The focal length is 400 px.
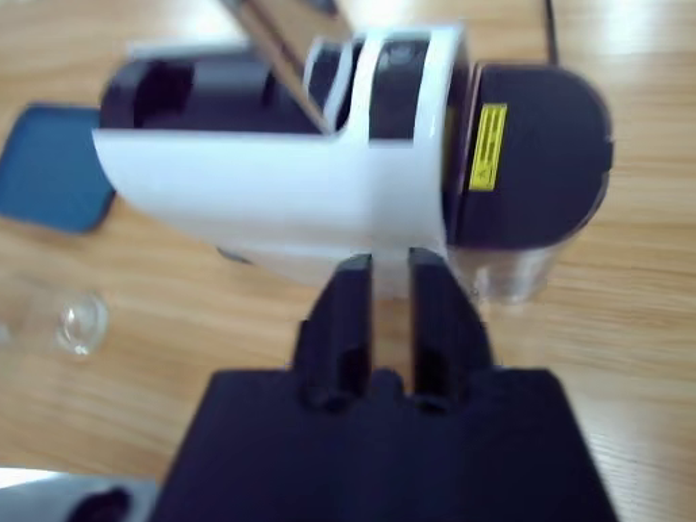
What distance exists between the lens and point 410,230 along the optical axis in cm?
19.2

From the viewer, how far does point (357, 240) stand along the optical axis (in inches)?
8.56

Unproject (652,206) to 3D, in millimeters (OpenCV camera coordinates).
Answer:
(258, -47, 321)

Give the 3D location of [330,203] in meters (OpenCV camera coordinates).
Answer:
(-0.008, -0.027, 0.193)

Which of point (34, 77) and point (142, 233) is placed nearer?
point (142, 233)

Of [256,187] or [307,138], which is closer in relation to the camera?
[307,138]

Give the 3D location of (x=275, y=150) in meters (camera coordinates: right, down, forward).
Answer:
(-0.033, -0.050, 0.188)

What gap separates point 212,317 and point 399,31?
344 millimetres

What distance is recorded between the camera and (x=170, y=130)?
0.210 metres

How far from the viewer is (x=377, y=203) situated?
0.599ft

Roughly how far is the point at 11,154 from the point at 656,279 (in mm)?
813

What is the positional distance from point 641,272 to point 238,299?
375mm

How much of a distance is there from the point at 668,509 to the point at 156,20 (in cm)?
78.6

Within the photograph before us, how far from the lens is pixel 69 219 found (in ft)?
1.767

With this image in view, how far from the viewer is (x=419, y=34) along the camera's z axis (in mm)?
171

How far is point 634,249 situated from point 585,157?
18.7 centimetres

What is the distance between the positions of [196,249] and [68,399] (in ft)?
0.723

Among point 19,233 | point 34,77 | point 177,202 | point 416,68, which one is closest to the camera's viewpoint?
point 416,68

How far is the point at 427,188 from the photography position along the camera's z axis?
17.0cm

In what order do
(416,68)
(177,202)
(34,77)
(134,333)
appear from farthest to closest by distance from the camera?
(34,77) > (134,333) > (177,202) > (416,68)

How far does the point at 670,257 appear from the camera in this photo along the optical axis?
1.002ft

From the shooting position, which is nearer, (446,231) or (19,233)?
(446,231)

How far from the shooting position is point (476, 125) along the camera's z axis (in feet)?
0.680
